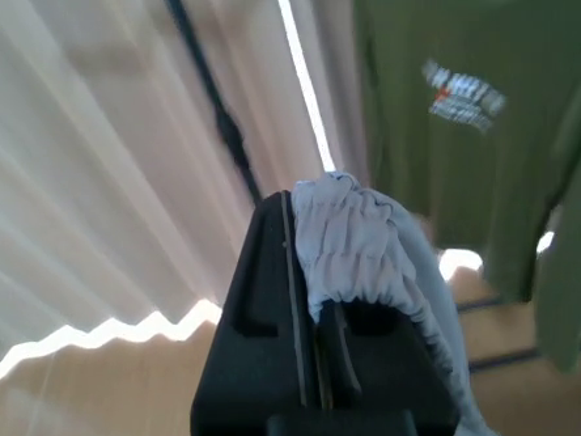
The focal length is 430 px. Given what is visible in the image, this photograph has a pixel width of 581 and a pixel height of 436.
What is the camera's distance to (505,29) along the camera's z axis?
19.45 inches

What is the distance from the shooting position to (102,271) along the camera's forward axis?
1.211 m

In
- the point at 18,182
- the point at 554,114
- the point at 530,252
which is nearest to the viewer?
the point at 554,114

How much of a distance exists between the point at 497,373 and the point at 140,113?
3.413ft

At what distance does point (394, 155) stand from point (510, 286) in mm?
329

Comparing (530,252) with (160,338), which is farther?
(160,338)

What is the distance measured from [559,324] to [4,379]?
171.1 cm

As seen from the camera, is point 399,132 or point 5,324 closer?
point 399,132

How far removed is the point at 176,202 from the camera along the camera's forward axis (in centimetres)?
104.3

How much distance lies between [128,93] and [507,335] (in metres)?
1.081

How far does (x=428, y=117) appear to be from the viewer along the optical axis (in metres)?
0.718

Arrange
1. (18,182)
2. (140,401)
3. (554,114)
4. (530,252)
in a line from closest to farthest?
1. (554,114)
2. (530,252)
3. (18,182)
4. (140,401)

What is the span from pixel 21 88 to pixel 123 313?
0.842 m

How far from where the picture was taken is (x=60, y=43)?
719 mm

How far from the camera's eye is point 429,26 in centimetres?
59.5

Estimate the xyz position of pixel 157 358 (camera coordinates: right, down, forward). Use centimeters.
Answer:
(-44.6, 46.8, 138.9)

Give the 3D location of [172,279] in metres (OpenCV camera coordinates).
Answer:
(-0.370, 0.191, 1.298)

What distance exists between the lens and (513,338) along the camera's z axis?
3.677 ft

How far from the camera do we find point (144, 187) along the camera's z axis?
0.988 metres

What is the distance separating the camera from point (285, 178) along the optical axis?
3.398 feet

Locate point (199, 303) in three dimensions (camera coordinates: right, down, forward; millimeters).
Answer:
(-310, 287, 1418)

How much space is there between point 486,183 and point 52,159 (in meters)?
0.857

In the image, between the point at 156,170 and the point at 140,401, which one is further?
the point at 140,401
